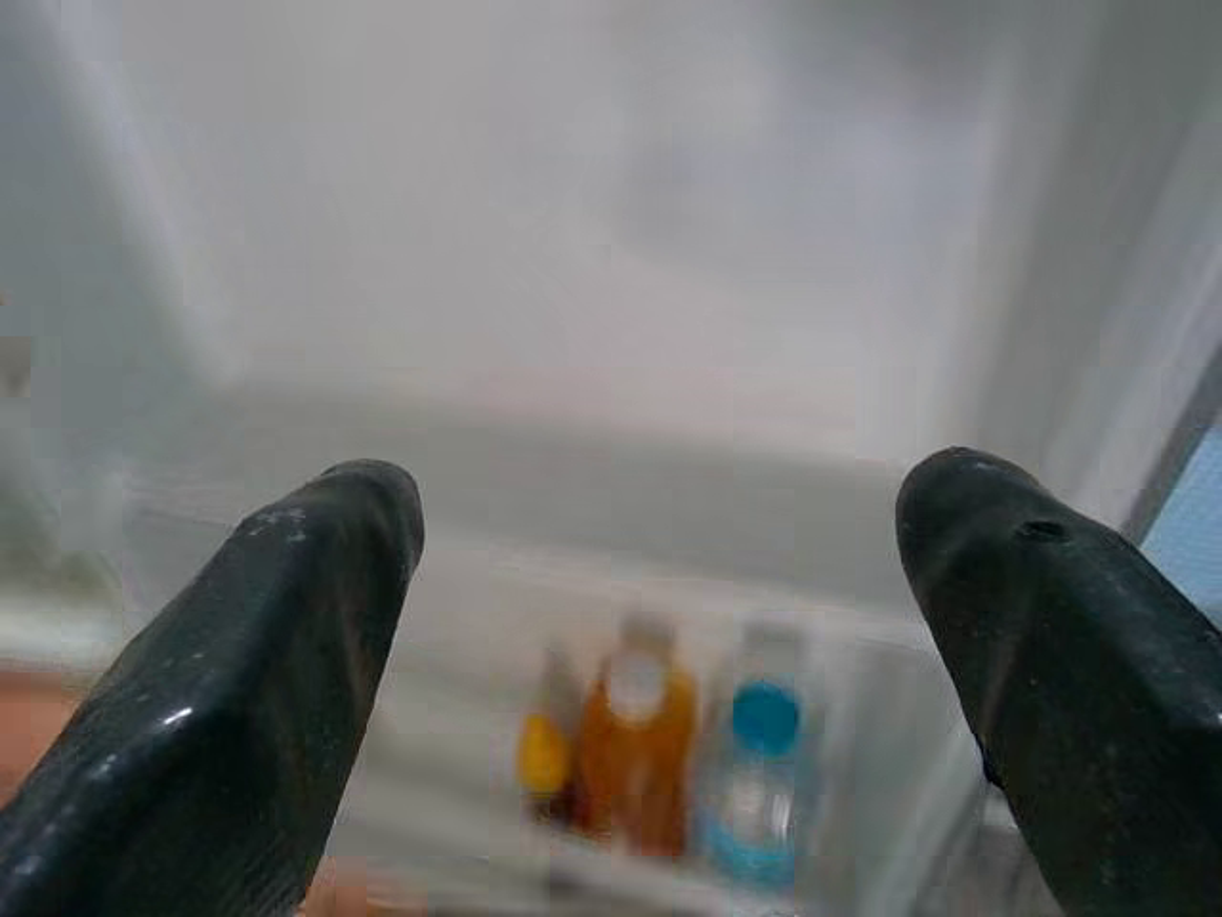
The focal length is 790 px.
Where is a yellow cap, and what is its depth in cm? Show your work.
Position in the image: (545, 755)
Edge pixels: (544, 715), (544, 793)
Span in pixels = 793 − 715 = 78 px
Actual span ≈ 4.1 cm
Distance = focal length × actual span / span in pixels = 790 × 4.1 / 78 = 41.5 cm
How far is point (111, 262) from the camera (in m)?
0.298
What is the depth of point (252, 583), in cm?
6.6
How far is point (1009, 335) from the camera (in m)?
0.233
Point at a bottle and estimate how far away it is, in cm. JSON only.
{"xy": [638, 721], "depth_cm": 39.8}
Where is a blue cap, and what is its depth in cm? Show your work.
Position in the image: (766, 707)
Edge pixels: (760, 752), (770, 682)
Span in pixels = √((770 − 760)² + (752 − 682)²) = 71 px
Actual span ≈ 3.0 cm
Distance = focal length × actual span / span in pixels = 790 × 3.0 / 71 = 33.4 cm
